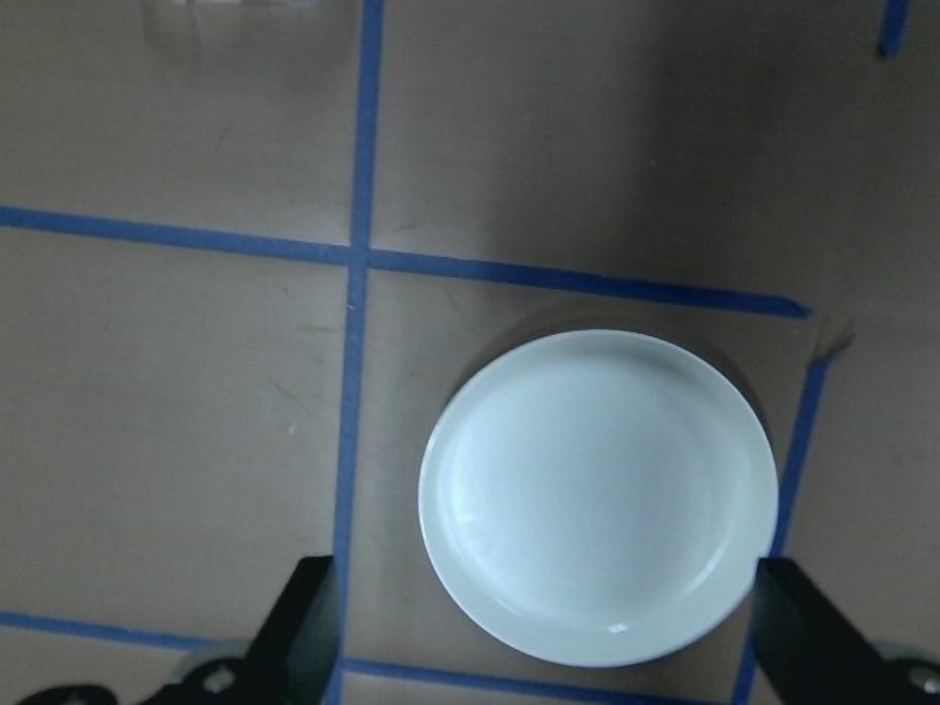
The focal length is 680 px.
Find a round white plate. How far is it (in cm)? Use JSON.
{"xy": [598, 488], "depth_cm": 36.3}
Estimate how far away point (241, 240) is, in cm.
34.6
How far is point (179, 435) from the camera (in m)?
0.37
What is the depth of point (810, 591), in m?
0.12
